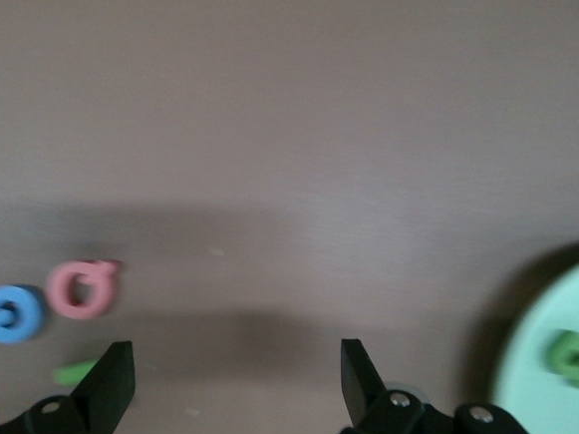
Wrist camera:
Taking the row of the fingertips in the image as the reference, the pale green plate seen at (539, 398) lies below it.
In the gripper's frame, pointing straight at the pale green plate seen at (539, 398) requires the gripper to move down.
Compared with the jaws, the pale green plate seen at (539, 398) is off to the right.
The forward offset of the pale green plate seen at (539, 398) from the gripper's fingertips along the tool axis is 1.5 inches.
